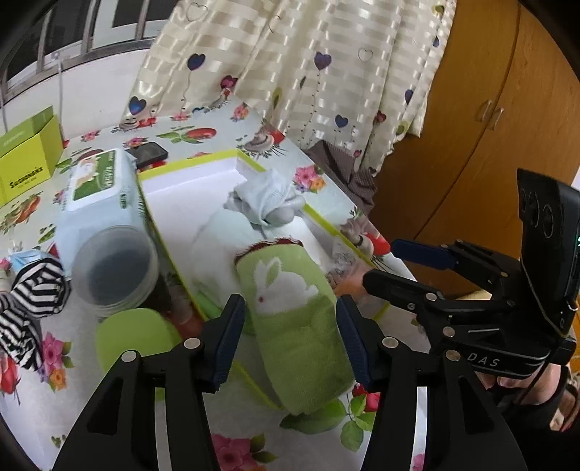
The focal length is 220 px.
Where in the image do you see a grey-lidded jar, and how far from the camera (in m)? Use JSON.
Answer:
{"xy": [112, 272], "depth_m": 0.114}

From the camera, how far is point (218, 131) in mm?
416

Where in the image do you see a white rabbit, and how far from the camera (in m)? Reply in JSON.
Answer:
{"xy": [286, 283], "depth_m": 0.135}

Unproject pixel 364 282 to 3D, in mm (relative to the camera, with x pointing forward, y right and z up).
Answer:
(144, 52, -26)

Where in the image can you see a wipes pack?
[97, 188]

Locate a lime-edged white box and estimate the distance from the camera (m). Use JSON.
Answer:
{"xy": [189, 174], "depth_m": 0.270}

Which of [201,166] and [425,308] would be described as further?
[201,166]

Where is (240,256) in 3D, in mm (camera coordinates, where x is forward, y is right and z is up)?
(155, -34, -9)

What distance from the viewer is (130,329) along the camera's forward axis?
92 millimetres

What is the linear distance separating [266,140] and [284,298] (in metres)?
0.335

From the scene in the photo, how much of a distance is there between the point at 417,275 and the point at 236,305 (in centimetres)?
103.1

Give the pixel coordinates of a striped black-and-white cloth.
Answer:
[32, 300]

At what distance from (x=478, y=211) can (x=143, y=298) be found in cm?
97.6

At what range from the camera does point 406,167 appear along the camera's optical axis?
80.9 centimetres

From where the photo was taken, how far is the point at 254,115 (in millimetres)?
403

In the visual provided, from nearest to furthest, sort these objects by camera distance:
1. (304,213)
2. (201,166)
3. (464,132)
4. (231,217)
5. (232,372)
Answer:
(232,372)
(231,217)
(304,213)
(201,166)
(464,132)

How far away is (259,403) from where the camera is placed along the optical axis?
13.3 centimetres

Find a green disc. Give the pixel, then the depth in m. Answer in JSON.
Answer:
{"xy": [133, 333], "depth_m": 0.091}

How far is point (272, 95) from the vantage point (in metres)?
0.535

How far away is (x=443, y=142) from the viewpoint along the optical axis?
25.58 inches

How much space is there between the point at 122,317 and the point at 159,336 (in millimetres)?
26

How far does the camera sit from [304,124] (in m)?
0.696

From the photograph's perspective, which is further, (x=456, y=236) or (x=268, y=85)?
(x=456, y=236)
